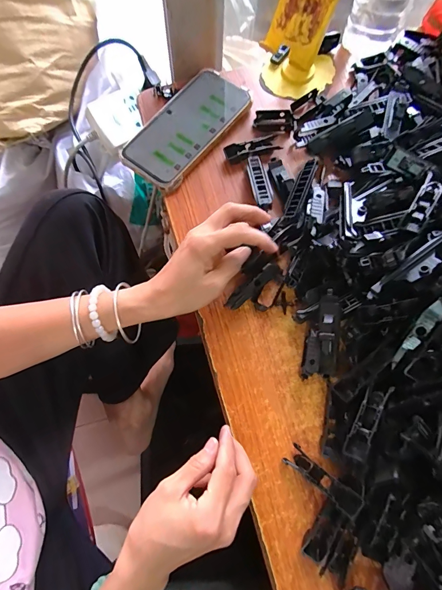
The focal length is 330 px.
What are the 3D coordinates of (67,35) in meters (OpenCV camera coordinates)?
(-0.236, -0.392, 0.529)

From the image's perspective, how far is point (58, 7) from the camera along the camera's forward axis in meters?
0.511

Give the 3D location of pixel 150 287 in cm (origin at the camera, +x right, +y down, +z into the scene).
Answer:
(-6.7, -0.5, 31.1)

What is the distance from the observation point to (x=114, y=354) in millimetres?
434

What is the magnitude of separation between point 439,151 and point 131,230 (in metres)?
0.450

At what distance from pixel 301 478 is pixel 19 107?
0.645 metres

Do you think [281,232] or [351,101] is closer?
[281,232]

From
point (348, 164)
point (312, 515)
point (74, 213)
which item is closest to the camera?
point (312, 515)

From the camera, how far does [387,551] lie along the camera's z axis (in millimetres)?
263

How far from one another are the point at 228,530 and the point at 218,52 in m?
0.567

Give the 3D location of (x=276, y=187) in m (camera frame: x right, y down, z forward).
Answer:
(0.063, -0.121, 0.397)

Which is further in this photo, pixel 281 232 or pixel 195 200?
pixel 195 200

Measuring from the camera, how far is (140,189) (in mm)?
567

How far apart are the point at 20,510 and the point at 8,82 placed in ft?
1.953

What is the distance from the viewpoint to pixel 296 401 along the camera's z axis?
319 mm

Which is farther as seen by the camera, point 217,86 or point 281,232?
point 217,86

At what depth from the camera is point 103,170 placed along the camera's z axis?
0.560 metres

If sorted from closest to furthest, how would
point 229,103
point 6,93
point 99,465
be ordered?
point 229,103
point 6,93
point 99,465

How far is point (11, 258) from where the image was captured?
0.350m

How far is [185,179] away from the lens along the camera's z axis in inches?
15.75

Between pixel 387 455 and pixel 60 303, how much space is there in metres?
0.320

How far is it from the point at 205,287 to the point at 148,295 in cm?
5.5

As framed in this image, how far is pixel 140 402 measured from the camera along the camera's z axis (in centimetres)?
50.1
